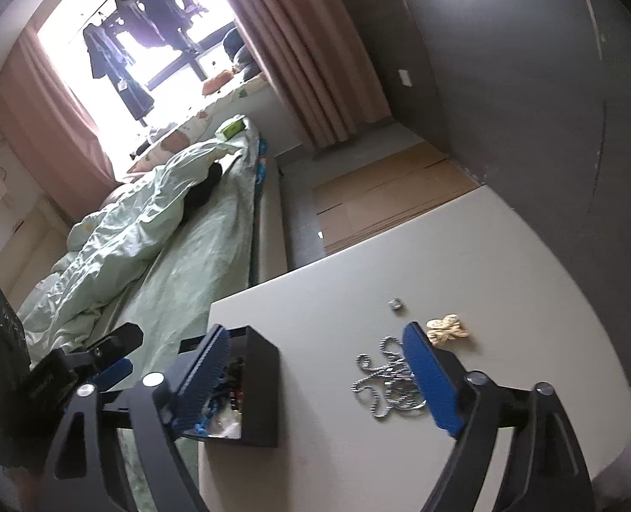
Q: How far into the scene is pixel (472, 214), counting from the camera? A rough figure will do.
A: 28 cm
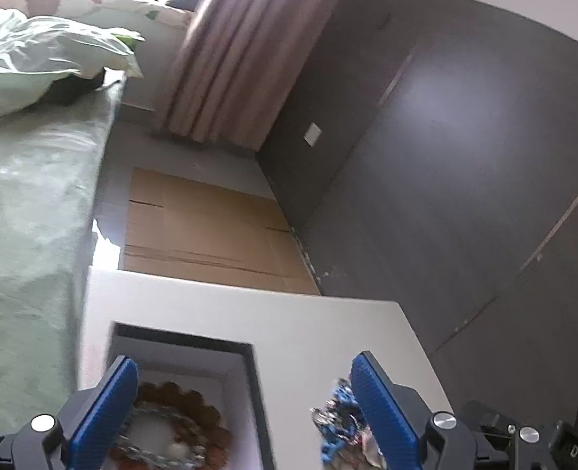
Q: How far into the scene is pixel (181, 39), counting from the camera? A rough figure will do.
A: 131 cm
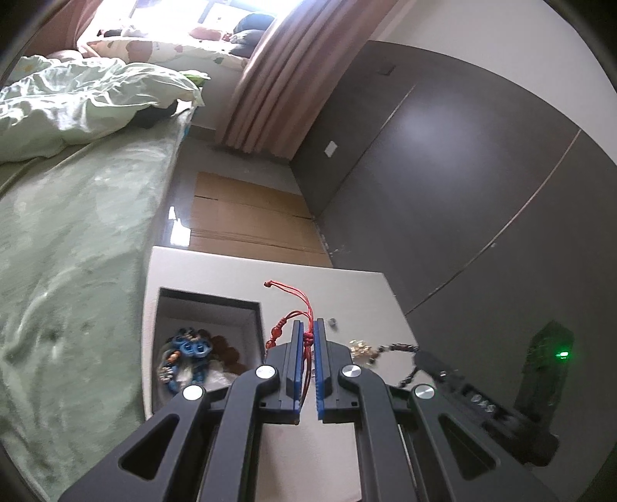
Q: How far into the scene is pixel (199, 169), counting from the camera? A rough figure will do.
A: 117 cm
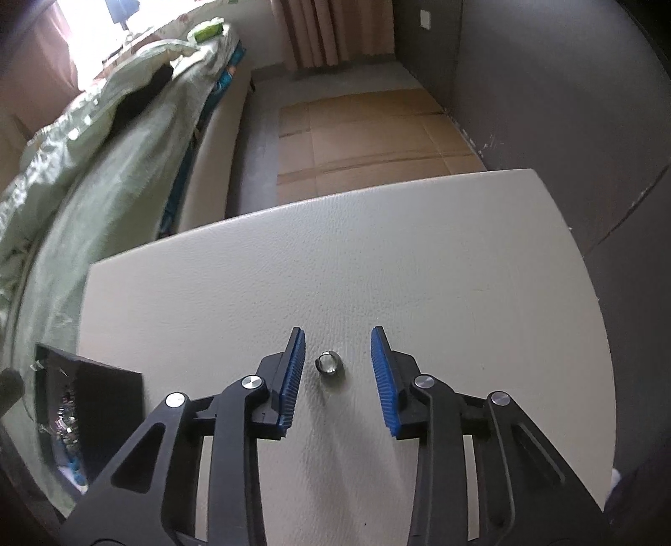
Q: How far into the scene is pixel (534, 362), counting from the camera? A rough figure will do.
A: 11 cm
